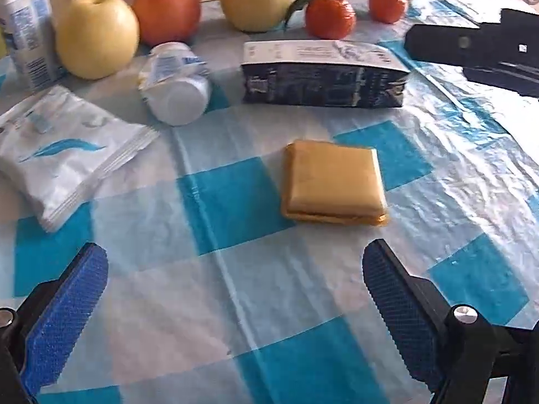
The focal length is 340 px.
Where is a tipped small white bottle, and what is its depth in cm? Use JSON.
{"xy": [176, 92], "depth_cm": 22.9}
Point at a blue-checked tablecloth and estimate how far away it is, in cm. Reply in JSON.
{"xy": [236, 340], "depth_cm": 13.9}
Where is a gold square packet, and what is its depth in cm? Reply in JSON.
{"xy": [333, 183], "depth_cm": 18.9}
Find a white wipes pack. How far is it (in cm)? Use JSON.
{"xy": [64, 150], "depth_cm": 19.9}
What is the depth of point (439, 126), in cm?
24.0
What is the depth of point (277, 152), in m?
0.224
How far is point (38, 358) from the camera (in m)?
0.060
